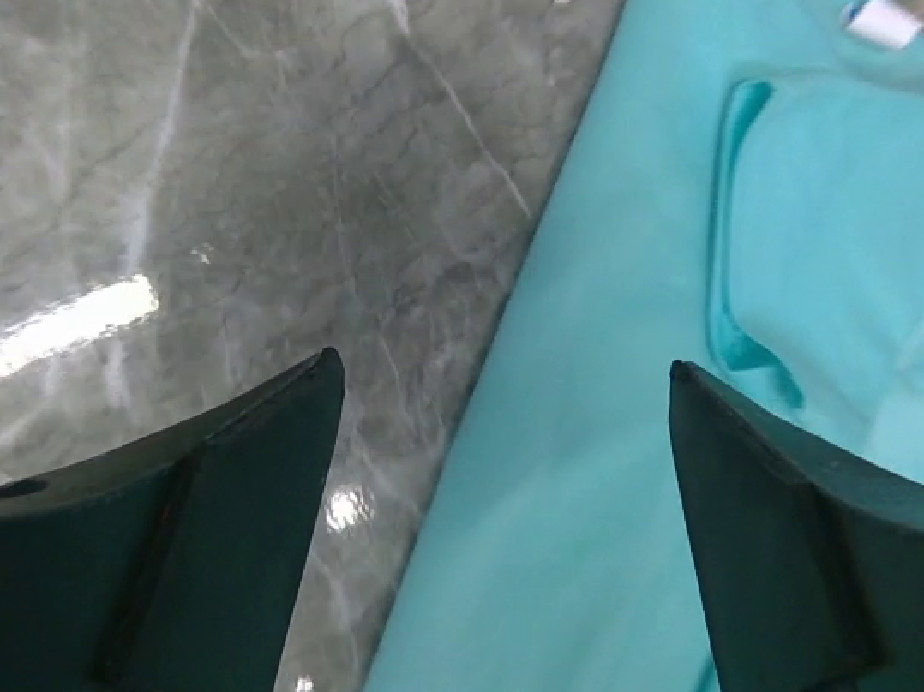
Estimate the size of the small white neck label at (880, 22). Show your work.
Real size ≈ 2.7 cm
Endpoints: (855, 5), (909, 42)
Size in the image = √((909 − 855)² + (42 − 5)²) = 65 px
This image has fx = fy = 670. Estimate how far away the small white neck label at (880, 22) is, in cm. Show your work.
Depth = focal length × real size ÷ size in the image = 670 × 2.7 ÷ 65 = 27.8 cm
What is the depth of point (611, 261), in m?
0.249
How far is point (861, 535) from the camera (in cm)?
6.3
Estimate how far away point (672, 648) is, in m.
0.270
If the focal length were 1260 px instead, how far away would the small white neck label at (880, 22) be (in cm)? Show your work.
Depth = focal length × real size ÷ size in the image = 1260 × 2.7 ÷ 65 = 52.3 cm
